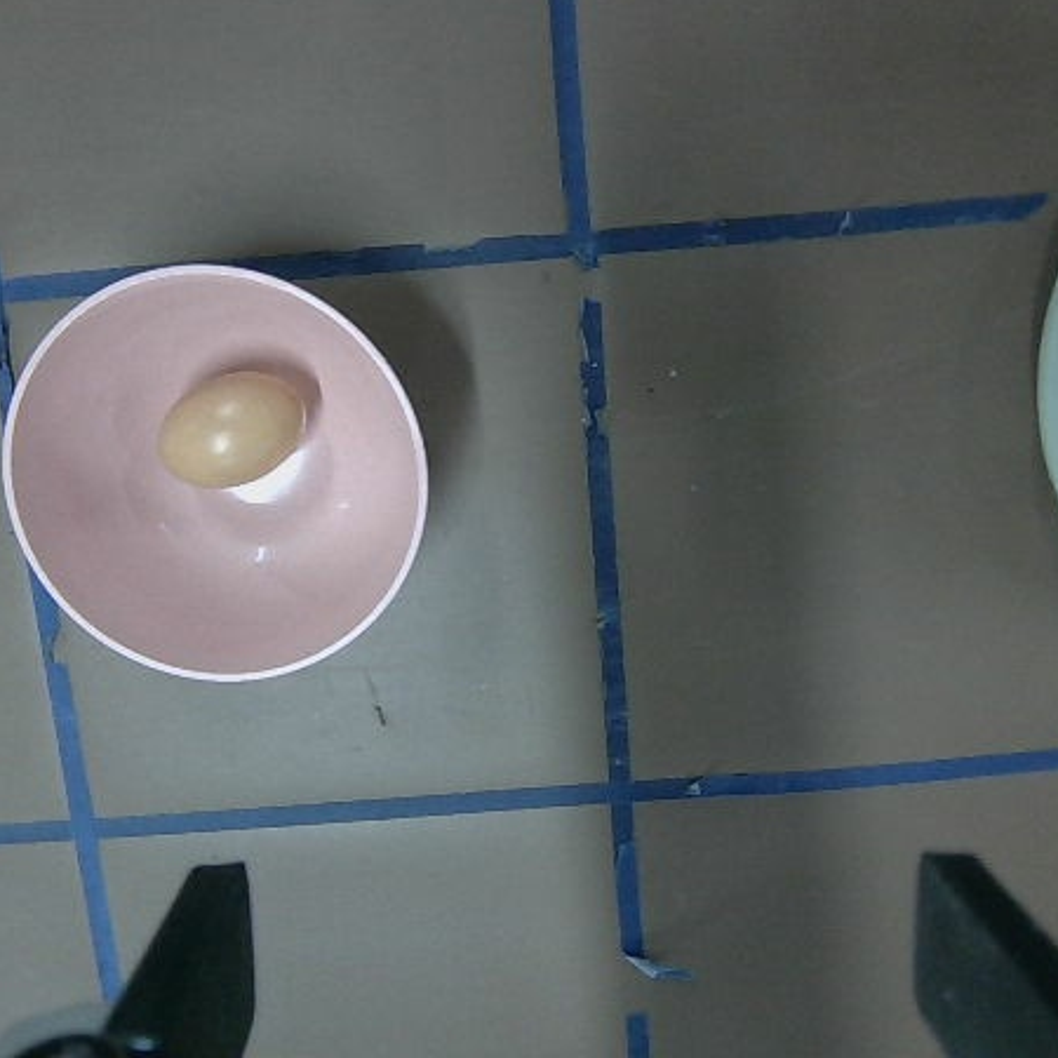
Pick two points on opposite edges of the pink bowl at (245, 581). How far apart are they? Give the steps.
Actual size ≈ 15.1 cm
Opposite edges: (62, 320), (368, 626)
Apparent size = sqrt((368 - 62)^2 + (626 - 320)^2) = 433 px
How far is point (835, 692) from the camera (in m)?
0.460
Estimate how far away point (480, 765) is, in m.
0.471
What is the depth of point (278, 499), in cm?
44.0
